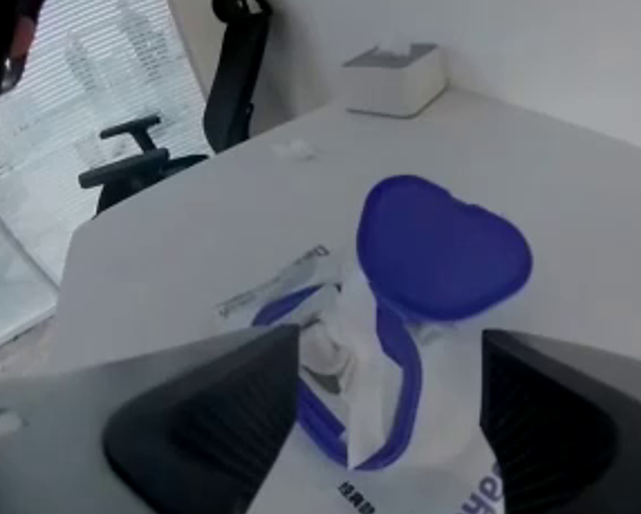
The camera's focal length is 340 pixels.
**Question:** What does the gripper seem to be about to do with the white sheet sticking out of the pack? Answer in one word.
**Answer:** Pull

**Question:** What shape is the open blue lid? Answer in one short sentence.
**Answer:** It is rounded and lobed, a bit like a lopsided heart.

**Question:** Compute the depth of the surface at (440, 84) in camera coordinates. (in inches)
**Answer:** 16.1 inches.

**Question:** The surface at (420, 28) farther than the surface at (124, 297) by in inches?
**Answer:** By about 3.8 inches.

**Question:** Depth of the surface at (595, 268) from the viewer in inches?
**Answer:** Somewhere near 7.7 inches.

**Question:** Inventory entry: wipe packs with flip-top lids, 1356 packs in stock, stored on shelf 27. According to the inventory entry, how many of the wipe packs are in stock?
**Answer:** 1356 packs

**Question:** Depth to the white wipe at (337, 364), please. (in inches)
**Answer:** I'd say 6.7 inches.

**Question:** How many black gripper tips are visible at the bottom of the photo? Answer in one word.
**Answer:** Two

